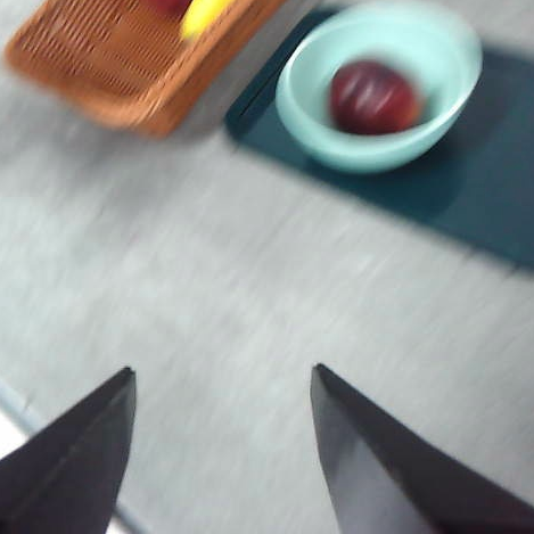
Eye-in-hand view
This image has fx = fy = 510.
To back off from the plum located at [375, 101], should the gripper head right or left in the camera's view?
Left
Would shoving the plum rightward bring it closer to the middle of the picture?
No
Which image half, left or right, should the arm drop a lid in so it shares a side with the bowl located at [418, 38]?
Right
